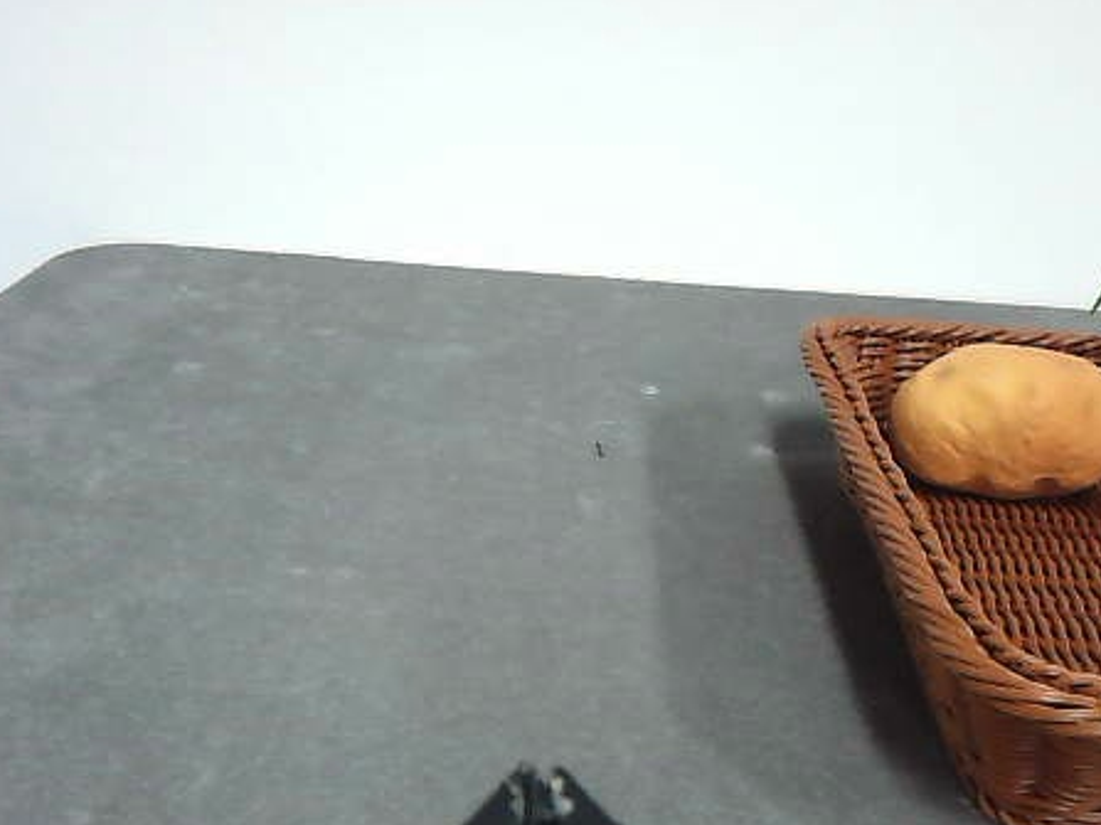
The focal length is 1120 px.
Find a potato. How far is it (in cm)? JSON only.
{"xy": [996, 419], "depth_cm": 42.9}
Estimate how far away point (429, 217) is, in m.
0.72
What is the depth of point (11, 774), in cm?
30.1
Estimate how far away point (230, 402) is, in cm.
52.0
